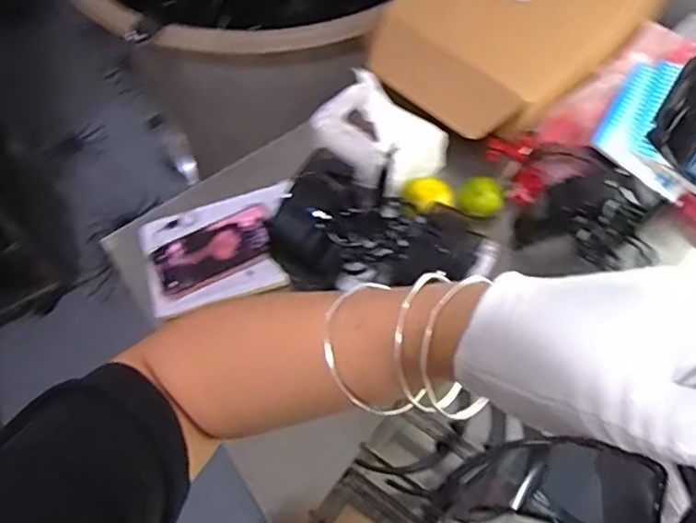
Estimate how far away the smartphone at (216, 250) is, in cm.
79.9
